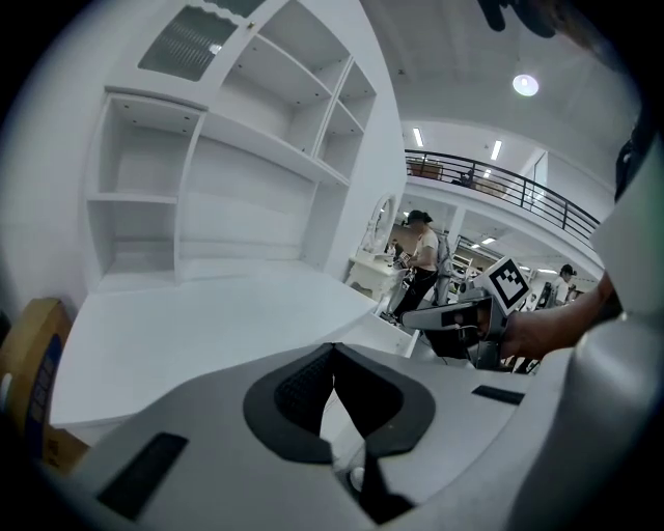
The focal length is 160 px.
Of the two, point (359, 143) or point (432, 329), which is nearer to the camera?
point (432, 329)

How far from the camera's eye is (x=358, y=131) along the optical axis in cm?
69.1

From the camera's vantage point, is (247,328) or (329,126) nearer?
(247,328)

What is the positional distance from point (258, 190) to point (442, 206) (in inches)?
179.51

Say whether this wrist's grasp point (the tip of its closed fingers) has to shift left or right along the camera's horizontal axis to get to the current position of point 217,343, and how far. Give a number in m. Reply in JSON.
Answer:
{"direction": "left", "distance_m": 0.244}

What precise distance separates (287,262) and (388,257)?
1522 mm

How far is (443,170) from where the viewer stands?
3.353 m

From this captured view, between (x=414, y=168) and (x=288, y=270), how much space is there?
4.871m

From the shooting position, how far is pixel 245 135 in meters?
0.397

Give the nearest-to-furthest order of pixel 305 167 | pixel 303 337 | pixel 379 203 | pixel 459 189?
pixel 303 337 < pixel 305 167 < pixel 379 203 < pixel 459 189

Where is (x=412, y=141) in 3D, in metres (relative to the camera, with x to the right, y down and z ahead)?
(2.611, -4.005, 3.862)

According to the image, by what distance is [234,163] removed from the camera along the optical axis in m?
0.546

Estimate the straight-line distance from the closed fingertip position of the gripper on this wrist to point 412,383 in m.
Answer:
0.064

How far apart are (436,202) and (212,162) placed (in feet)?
15.162

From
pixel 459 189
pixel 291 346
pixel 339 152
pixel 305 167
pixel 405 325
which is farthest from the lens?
pixel 459 189

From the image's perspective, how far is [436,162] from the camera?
3383 mm

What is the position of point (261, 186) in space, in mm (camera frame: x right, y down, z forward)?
(-334, -397, 683)

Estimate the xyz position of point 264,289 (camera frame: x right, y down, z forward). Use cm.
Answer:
(-23.7, 8.2, 53.4)

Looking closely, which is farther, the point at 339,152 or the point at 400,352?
the point at 339,152

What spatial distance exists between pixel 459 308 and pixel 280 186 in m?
0.872

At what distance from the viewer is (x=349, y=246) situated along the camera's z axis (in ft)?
5.027

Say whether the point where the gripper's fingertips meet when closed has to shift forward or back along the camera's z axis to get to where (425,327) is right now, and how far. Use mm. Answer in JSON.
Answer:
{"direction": "forward", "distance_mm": 84}

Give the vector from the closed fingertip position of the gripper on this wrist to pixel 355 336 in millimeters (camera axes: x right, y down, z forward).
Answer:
(101, 251, 538)

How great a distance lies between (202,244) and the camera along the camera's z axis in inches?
22.62

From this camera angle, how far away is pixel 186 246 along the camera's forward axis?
51.8cm

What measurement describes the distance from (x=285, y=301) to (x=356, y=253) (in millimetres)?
1312

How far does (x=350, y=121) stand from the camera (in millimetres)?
626
